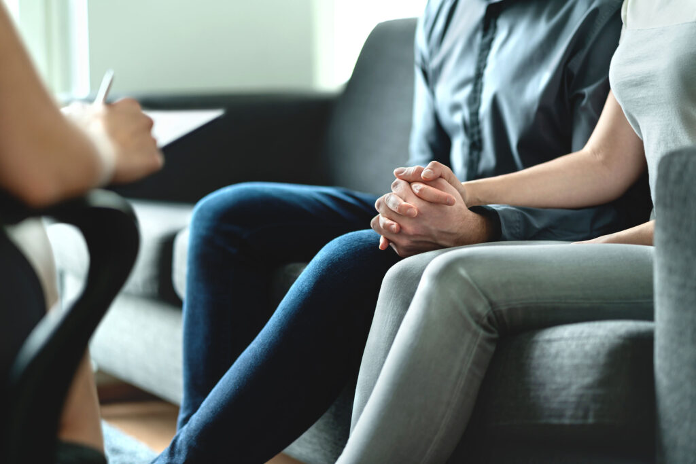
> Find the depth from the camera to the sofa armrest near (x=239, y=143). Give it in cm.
286.2
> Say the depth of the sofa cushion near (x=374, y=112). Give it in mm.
2619
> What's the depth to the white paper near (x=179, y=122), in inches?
81.6
